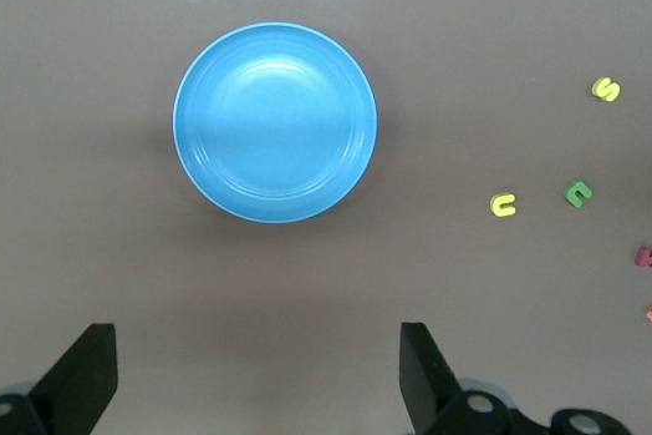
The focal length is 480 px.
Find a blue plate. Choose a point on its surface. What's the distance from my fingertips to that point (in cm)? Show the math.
Where the fingertips would meet: pixel (259, 333), depth ≈ 16.4 cm
Blue plate: pixel (276, 117), depth ≈ 48.0 cm
Forward = object depth − fingertip depth = 48.0 − 16.4 = 31.6 cm
Right of the fingertips ≈ -0.3 cm
Down from the fingertips ≈ -9.5 cm
Distance = √(forward² + right² + down²) = √(31.6² + (-0.3)² + (-9.5)²) = 33.0 cm
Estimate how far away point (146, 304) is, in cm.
52.5
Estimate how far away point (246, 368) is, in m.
0.549
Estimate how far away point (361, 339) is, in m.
0.548
